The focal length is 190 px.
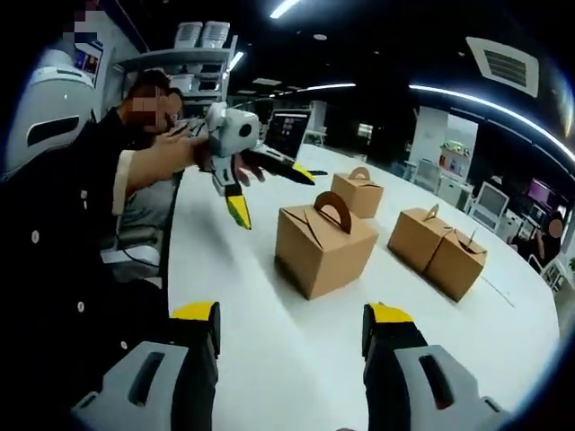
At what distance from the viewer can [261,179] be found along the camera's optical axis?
350 millimetres

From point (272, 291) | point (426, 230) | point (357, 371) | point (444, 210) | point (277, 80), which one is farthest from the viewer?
point (277, 80)

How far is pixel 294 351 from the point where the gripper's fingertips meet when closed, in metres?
0.09

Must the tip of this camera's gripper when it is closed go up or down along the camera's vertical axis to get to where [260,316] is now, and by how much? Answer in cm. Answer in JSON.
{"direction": "down", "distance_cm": 5.9}

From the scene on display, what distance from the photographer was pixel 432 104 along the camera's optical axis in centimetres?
331.1

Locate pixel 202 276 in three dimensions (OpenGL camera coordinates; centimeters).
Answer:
(-12.1, -8.1, -22.8)

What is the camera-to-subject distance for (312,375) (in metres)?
0.13

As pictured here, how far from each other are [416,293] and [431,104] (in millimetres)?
5562

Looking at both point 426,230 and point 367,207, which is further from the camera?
point 367,207

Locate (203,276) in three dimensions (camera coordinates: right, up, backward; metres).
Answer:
(-0.120, -0.082, -0.229)

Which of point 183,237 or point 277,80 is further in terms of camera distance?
point 277,80

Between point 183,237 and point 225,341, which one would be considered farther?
point 183,237

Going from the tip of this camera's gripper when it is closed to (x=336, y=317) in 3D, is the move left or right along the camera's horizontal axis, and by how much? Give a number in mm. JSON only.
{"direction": "right", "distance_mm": 42}

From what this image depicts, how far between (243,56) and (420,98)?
14.985 feet

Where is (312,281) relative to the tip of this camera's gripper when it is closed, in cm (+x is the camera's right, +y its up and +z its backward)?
(1.2, -1.9, -7.9)

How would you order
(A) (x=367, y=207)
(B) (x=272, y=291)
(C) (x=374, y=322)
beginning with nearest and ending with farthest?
(C) (x=374, y=322) → (B) (x=272, y=291) → (A) (x=367, y=207)

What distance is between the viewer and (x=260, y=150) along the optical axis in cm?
31.3

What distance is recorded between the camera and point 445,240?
0.24m

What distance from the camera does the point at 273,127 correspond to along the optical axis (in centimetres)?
91.0

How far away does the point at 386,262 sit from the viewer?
30.4 centimetres

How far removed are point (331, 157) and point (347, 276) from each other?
107.6 centimetres

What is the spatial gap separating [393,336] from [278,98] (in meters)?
6.69

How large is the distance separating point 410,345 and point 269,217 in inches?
13.91

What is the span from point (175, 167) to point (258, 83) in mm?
6099

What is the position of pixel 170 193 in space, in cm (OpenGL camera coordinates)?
(-65.6, 12.2, -86.6)

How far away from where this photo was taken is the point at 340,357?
15.2 centimetres

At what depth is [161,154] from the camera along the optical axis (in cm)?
27.9
